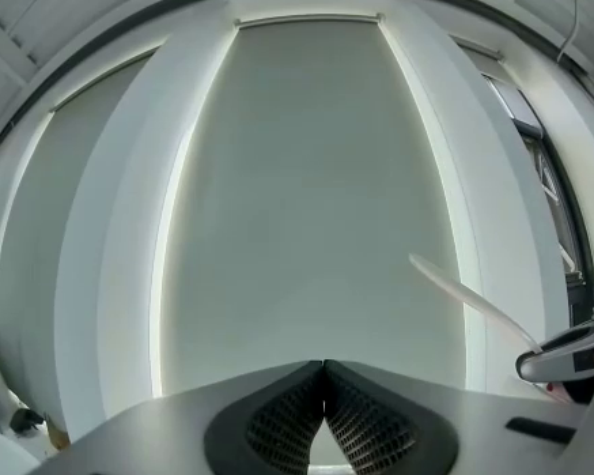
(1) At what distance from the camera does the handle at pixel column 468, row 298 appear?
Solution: 39.1 cm
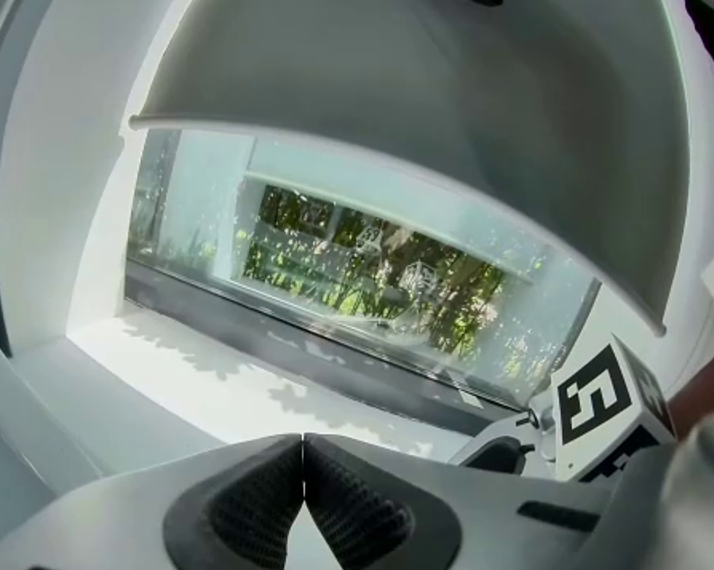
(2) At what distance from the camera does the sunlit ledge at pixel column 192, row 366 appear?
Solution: 27.3 cm
